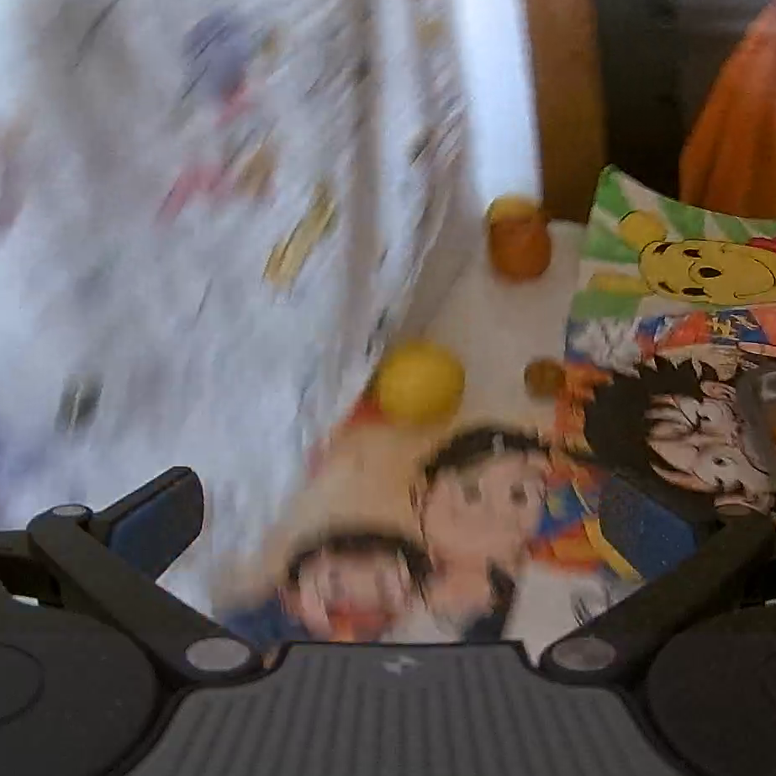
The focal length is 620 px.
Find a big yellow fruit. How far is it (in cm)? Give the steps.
Pixel: (421, 377)
Opposite edges: (376, 382), (464, 382)
Span in pixels = 464 - 376 = 88 px
Physical span ≈ 5.9 cm
Distance = focal length * physical span / span in pixels = 620 * 5.9 / 88 = 41.6 cm
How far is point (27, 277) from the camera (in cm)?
15.8
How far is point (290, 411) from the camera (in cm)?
29.4
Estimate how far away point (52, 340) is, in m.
0.168
